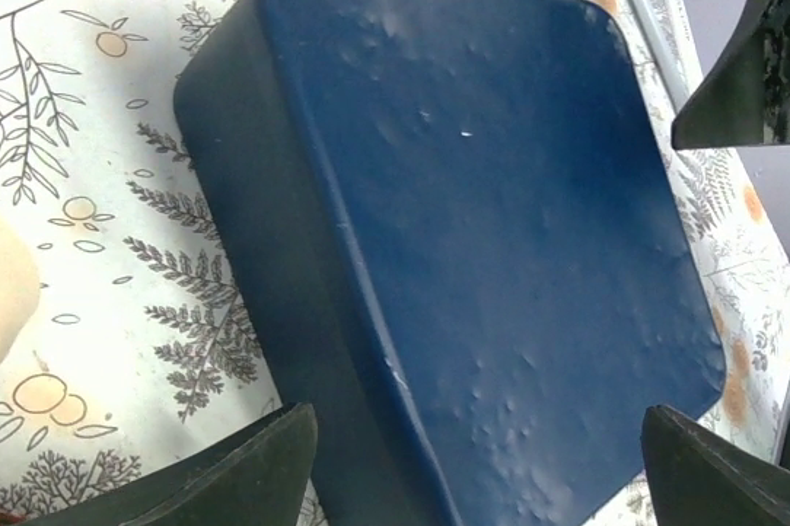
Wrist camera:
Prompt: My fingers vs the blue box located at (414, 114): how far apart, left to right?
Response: left: 2.0 cm

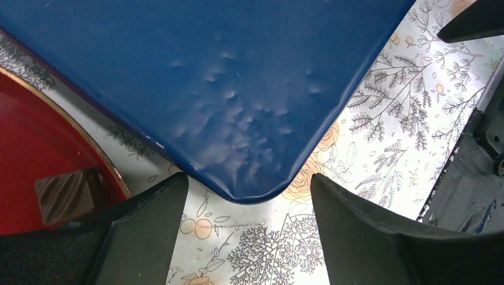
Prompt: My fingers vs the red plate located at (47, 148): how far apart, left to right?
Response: left: 11.1 cm

